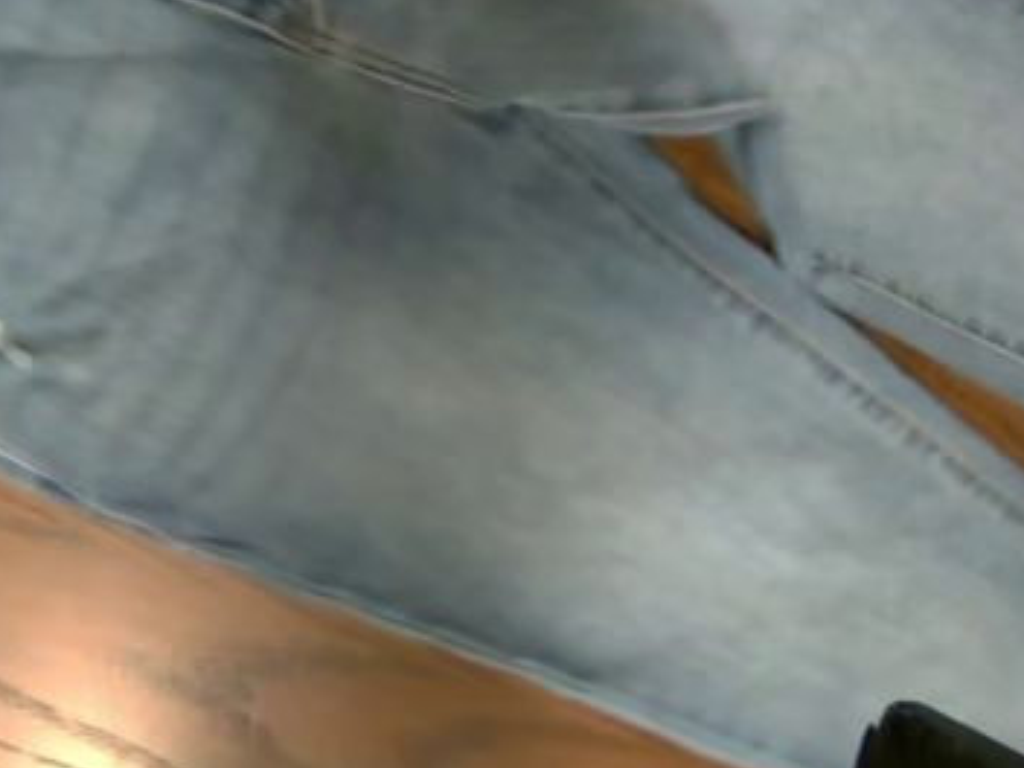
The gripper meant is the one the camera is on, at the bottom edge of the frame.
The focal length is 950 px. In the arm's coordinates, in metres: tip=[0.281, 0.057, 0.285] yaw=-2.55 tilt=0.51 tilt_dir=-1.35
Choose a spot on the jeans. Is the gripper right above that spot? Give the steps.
Jeans: pixel (167, 187)
Going straight down, the gripper lands at: (266, 518)
Gap right in the picture ≈ -0.041 m
Gap up in the picture ≈ 0.133 m
Picture right, in the arm's axes = (cos(yaw), sin(yaw)) = (cos(-2.55), sin(-2.55)) = (-0.830, -0.558)
Picture up, in the arm's axes = (-sin(yaw), cos(yaw)) = (0.558, -0.830)
Move = gap right * picture right + gap up * picture up = -0.041 * (-0.830, -0.558) + 0.133 * (0.558, -0.830) = (0.108, -0.088) m
Target = tip + move = (0.281, 0.057) + (0.108, -0.088) = (0.389, -0.031) m
Distance to move = sqrt(0.108^2 + (-0.088)^2) = 0.139 m
Lined up (within 0.02 m)? 0.139 >= 0.02, so no
